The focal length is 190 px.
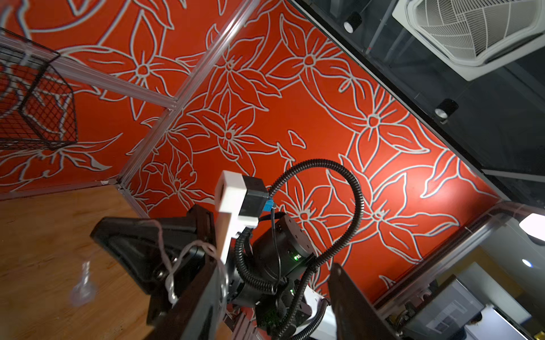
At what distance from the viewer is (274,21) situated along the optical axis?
685mm

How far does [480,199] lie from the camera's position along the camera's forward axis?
58.4cm

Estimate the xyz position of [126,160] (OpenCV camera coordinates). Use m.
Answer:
(-0.618, -0.017, 0.789)

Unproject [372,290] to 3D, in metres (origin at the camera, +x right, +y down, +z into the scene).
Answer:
(0.335, 0.410, 0.661)

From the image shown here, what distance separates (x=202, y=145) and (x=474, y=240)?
3.125 feet

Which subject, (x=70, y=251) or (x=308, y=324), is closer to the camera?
(x=308, y=324)

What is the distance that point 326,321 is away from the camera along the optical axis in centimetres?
30.0

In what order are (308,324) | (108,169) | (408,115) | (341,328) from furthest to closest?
(108,169) > (408,115) > (308,324) > (341,328)

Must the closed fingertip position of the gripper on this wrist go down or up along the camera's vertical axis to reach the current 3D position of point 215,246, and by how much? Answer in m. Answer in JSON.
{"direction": "down", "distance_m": 0.033}

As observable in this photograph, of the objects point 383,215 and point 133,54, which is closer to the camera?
point 133,54

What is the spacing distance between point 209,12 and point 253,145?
1.393 ft

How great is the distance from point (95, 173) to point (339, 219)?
2.980 ft

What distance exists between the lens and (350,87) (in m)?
0.64

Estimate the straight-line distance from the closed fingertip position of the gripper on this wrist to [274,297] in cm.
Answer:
18.7

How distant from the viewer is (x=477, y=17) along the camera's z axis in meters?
1.32

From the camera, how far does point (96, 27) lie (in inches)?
16.92

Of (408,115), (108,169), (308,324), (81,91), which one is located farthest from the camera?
(108,169)

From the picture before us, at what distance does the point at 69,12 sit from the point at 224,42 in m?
0.42

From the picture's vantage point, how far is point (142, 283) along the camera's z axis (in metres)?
0.18

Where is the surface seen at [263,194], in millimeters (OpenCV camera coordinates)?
(-13, 29, 198)

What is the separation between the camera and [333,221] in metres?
0.67

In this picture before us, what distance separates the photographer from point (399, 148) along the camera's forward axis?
620 mm

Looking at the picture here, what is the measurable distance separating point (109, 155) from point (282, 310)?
801mm

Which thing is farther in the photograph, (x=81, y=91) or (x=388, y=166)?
(x=388, y=166)

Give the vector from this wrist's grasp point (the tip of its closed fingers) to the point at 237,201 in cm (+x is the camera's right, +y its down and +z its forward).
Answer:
(-3.8, -1.7, 9.4)

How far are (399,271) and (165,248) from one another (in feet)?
2.44

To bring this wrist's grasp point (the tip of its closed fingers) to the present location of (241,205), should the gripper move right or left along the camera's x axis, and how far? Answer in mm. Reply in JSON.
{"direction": "left", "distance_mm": 34}
